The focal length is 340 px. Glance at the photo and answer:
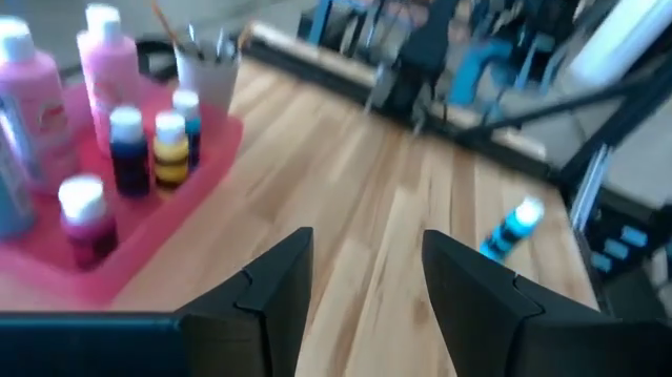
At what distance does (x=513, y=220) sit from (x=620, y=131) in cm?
33.3

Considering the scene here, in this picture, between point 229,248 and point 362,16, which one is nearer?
point 229,248

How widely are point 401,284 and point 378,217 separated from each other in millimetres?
102

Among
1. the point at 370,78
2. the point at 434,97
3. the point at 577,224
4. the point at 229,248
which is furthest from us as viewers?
the point at 370,78

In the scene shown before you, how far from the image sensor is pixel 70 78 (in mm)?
1839

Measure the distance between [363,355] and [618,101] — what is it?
59.0 cm

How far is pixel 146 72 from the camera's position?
1.803ft

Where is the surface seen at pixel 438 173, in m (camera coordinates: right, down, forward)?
(0.178, -0.026, 0.593)

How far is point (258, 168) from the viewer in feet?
1.550

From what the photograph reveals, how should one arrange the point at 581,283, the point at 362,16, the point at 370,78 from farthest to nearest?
the point at 362,16, the point at 370,78, the point at 581,283

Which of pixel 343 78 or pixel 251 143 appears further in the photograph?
pixel 343 78

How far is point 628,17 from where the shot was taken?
4248mm

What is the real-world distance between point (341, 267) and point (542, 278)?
299mm

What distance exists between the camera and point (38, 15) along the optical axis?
220.2 centimetres

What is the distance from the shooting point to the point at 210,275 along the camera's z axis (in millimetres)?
339

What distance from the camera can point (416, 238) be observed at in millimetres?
461

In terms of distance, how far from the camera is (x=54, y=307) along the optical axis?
27.9 centimetres

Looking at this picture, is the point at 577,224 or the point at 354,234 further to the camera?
the point at 577,224

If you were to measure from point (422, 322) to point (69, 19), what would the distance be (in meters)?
2.966

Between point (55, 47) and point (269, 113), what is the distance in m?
2.216

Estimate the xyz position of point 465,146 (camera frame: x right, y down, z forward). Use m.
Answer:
(0.261, -0.085, 0.683)

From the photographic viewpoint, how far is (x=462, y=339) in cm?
8.0

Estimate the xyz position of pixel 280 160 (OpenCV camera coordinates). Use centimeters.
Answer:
(-8.1, -4.1, 49.7)
